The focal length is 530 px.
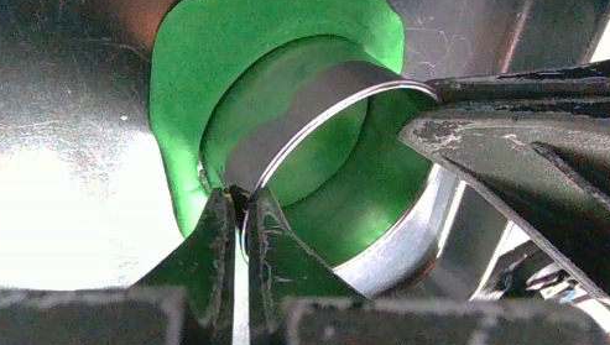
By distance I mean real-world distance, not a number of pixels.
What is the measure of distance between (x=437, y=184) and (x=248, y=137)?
5.51 inches

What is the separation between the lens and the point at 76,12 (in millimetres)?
109

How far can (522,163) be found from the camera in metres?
0.159

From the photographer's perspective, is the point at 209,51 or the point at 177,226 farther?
the point at 177,226

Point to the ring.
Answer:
(305, 99)

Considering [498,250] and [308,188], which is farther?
[498,250]

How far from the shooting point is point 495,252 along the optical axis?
29.0 cm

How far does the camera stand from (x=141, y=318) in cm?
3.3

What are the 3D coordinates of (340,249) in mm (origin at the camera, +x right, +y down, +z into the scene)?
(11, 25, 182)

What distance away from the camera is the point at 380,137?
183 millimetres

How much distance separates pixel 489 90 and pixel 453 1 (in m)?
0.037

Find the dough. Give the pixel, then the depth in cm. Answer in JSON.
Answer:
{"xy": [218, 45], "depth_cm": 13.6}

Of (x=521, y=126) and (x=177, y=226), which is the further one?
(x=177, y=226)

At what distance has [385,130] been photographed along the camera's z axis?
18.0 cm

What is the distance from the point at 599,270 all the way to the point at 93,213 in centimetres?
15.0

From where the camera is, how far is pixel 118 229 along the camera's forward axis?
0.521ft

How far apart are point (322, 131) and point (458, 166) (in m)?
0.044

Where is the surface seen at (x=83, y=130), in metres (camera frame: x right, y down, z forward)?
(-0.056, -0.011, 0.129)

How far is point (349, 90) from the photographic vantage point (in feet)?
0.444
